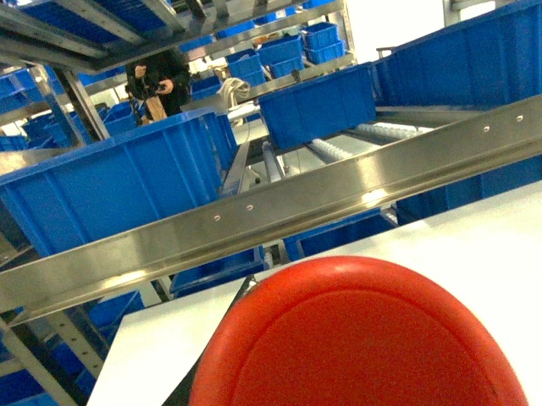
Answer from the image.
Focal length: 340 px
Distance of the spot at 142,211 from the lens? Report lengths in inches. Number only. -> 22.4
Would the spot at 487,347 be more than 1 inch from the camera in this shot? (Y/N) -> Y
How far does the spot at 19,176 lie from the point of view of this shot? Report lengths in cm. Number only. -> 51.6
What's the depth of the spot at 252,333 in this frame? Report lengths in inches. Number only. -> 2.9
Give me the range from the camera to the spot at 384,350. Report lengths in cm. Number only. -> 7.4
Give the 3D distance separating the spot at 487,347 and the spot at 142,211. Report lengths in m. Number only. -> 0.566
